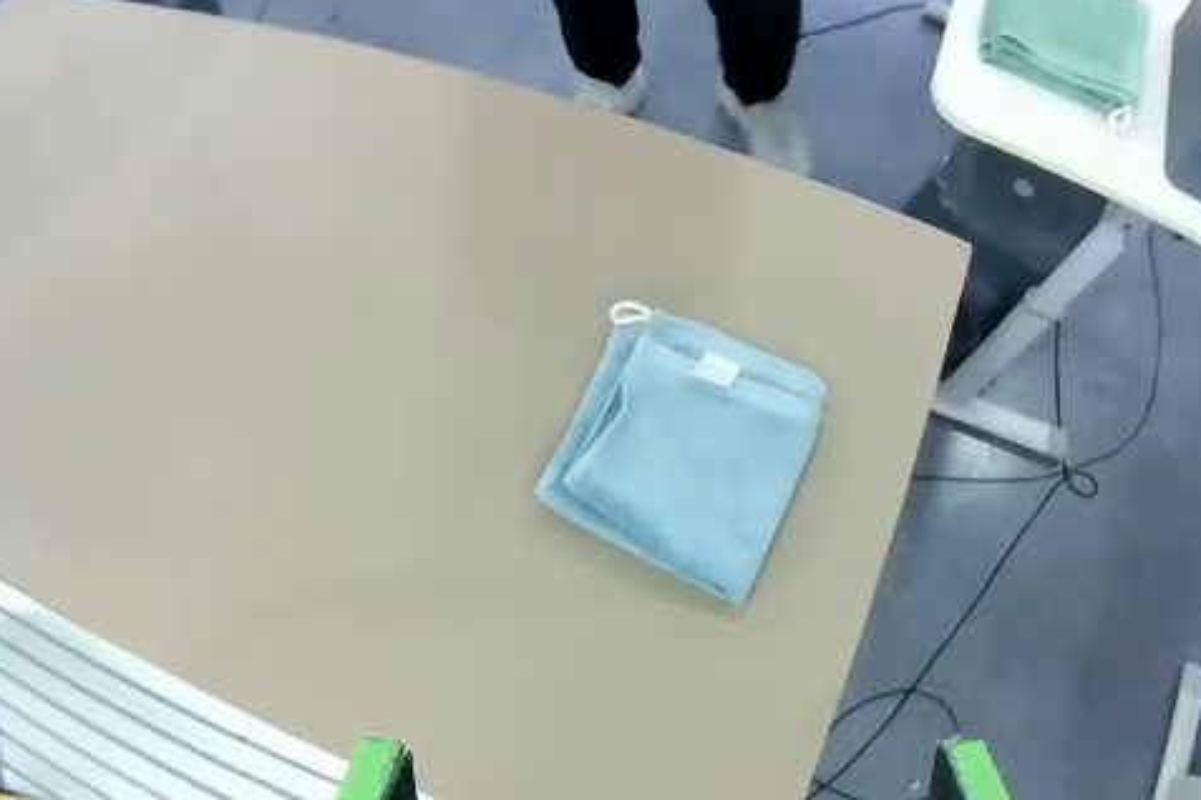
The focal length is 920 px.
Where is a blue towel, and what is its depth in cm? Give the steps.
Pixel: (683, 454)
Opposite edges: (581, 403), (791, 496)
Span in pixels = sqrt((791 - 581)^2 + (496 - 403)^2) = 230 px
Real span: about 17.7 cm
Distance from the camera = focal length * real span / span in pixels = 920 * 17.7 / 230 = 70.8 cm
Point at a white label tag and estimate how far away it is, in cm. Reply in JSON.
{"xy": [716, 371], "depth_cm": 71.1}
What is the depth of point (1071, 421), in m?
1.715
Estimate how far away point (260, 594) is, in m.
0.664
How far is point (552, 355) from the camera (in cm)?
72.6
